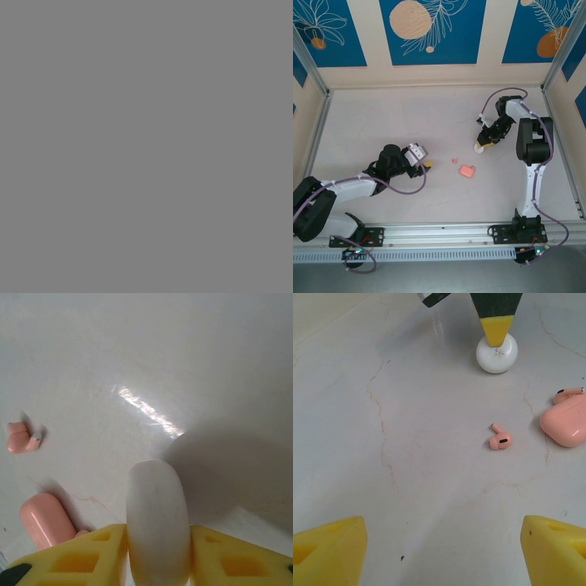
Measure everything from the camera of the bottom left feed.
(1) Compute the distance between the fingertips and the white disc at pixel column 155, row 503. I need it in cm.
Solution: about 2cm
